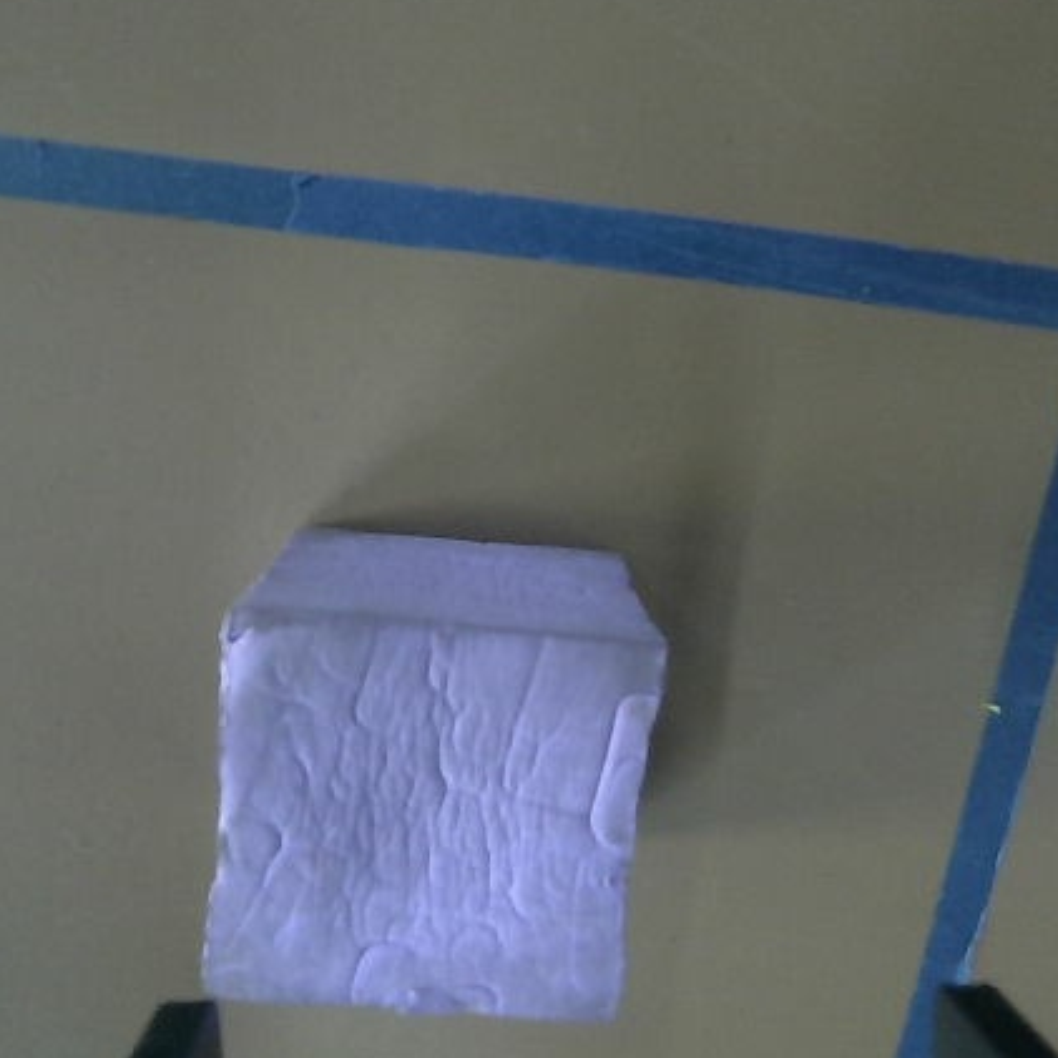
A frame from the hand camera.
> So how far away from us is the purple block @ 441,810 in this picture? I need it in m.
It's 0.157 m away.
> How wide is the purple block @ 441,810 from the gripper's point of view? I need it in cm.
Something like 5.6 cm.
